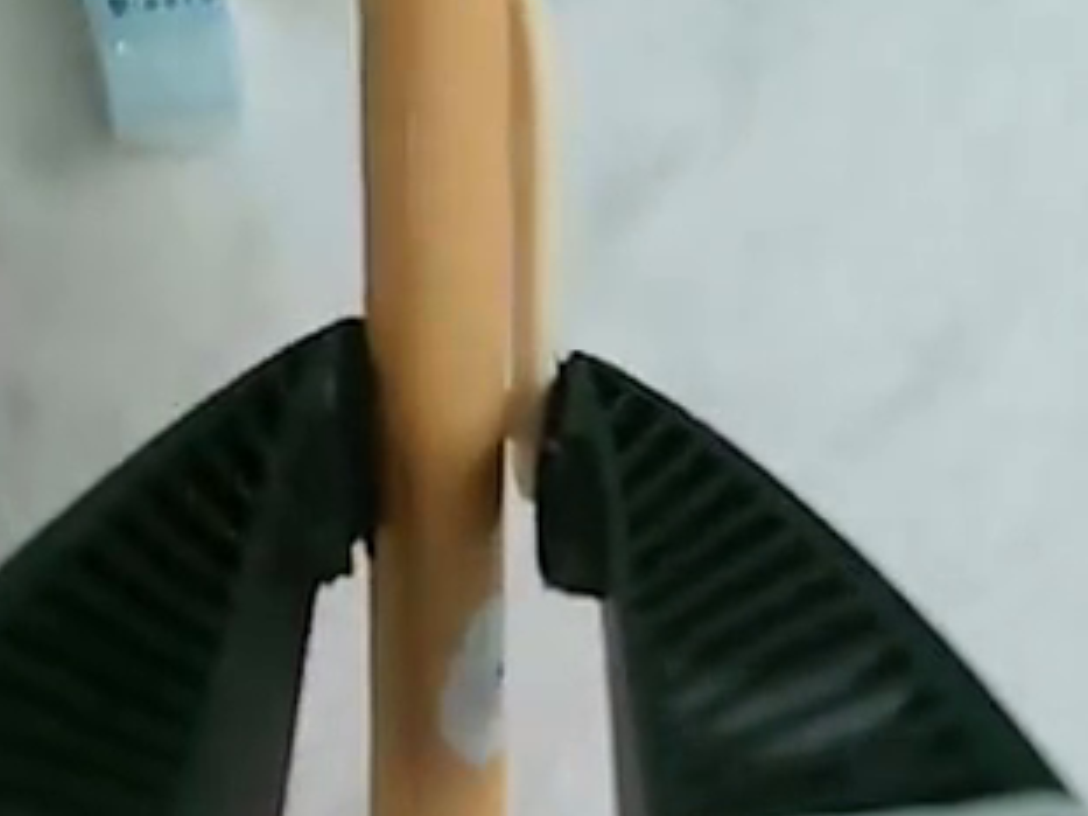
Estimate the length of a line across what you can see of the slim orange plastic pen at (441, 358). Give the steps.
Real span ≈ 1.7 cm
Opposite edges: (369, 360), (551, 357)
Span in the image = √((551 - 369)² + (360 - 357)²) = 182 px
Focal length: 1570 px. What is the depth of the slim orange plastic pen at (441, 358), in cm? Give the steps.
Distance from the camera = focal length × real span / span in the image = 1570 × 1.7 / 182 = 14.7 cm
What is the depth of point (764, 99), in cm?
24.5
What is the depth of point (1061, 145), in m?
0.255
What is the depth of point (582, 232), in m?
0.230
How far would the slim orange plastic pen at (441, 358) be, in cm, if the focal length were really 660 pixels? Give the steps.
Distance from the camera = focal length × real span / span in the image = 660 × 1.7 / 182 = 6.2 cm
